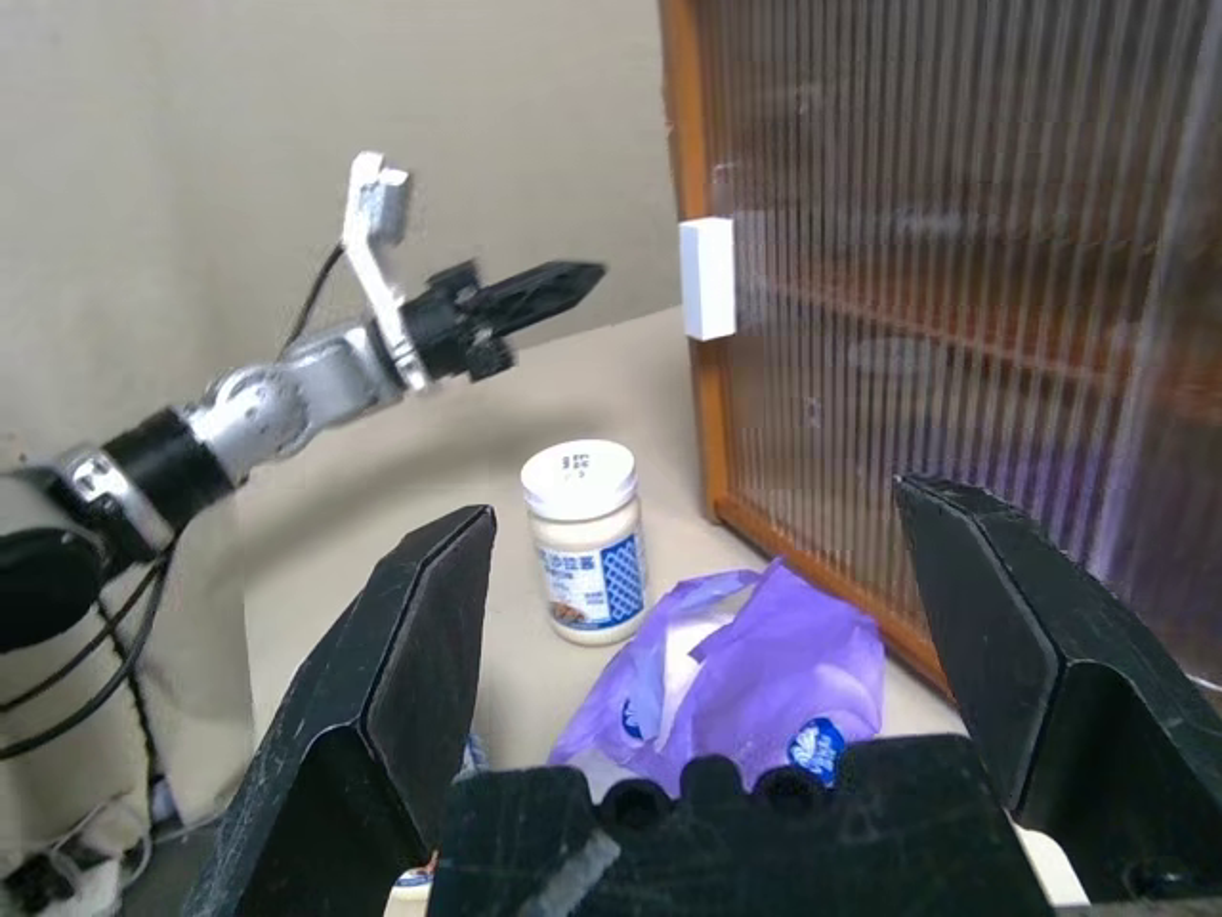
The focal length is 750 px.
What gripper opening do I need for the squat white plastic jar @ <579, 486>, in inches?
1.9 inches
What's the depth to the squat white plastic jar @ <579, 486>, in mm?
342 millimetres
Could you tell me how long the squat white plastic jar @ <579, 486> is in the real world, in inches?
3.9 inches
